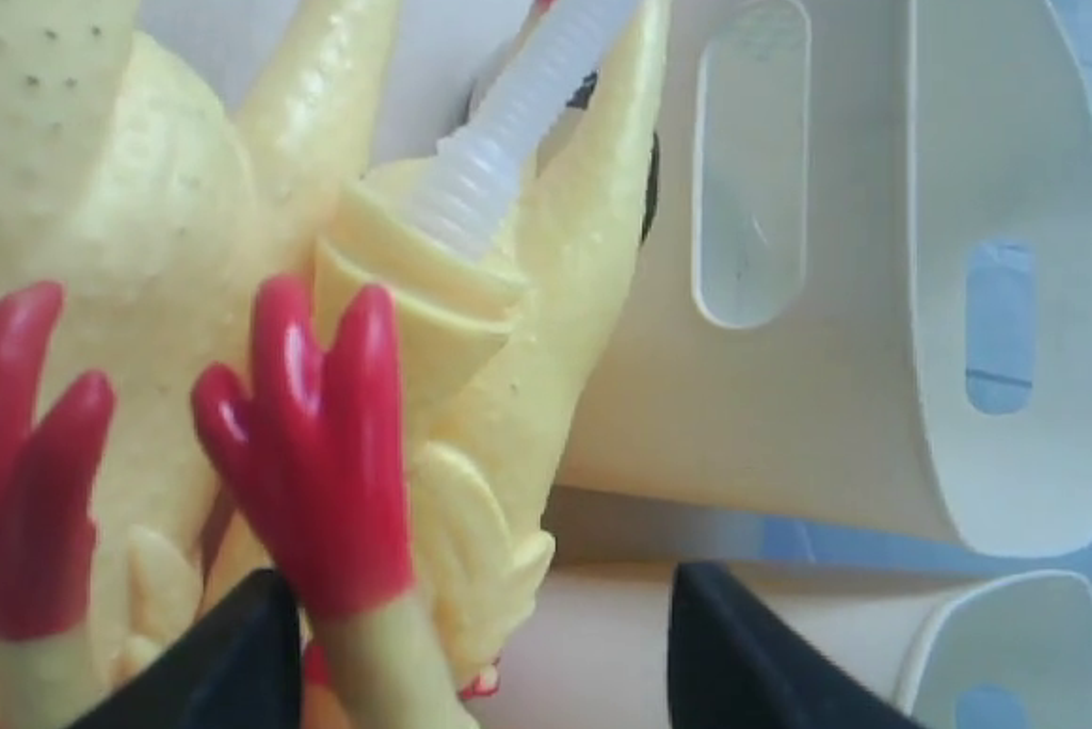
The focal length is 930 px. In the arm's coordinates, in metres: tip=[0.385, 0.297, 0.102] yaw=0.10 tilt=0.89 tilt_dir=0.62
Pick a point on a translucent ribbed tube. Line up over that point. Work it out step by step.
Translucent ribbed tube: pixel (465, 189)
Spot straight below the gripper: (189, 566)
Error right in the picture ≈ 0.023 m
Error up in the picture ≈ 0.066 m
Picture right, in the arm's axes = (cos(yaw), sin(yaw)) = (cos(0.10), sin(0.10)) = (0.995, 0.100)
Picture up, in the arm's axes = (-sin(yaw), cos(yaw)) = (-0.100, 0.995)
Move = error right × picture right + error up × picture up = 0.023 × (0.995, 0.100) + 0.066 × (-0.100, 0.995) = (0.016, 0.068) m
New position = tip + move = (0.385, 0.297) + (0.016, 0.068) = (0.401, 0.365) m
Length of the move = √(0.016² + 0.068²) = 0.070 m
Lined up before moving (within 0.02 m)? 0.070 ≥ 0.02, so no
